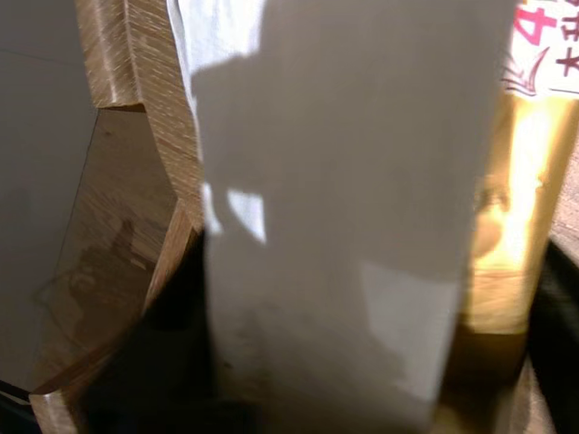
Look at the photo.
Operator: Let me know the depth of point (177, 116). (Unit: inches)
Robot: 6.7 in
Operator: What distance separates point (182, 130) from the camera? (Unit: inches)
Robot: 6.7 in
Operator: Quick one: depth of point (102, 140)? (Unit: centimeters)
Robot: 78.6 cm
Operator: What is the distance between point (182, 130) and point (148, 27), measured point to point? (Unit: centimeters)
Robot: 4.5 cm
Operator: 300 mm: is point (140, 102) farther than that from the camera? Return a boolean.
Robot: False
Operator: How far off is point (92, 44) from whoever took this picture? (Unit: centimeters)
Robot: 17.3 cm
